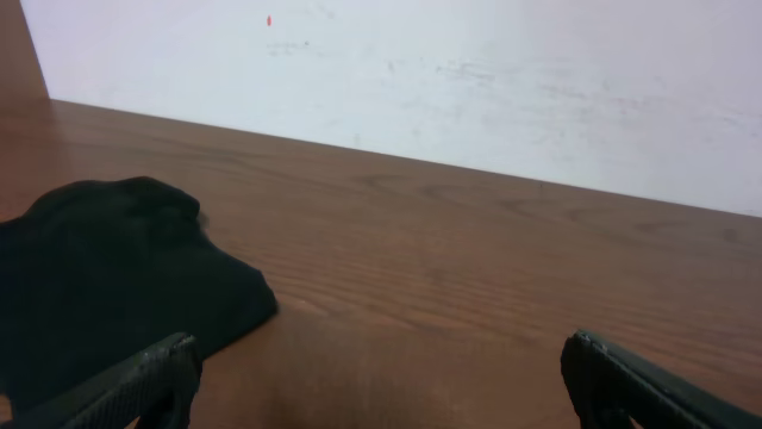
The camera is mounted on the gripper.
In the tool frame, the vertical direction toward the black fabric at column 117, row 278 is down.
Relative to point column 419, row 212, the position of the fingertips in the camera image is lower.
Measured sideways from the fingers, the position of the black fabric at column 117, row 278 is 18 cm left.
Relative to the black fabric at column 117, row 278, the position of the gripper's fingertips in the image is lower.
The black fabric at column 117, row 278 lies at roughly 26 cm from the camera.
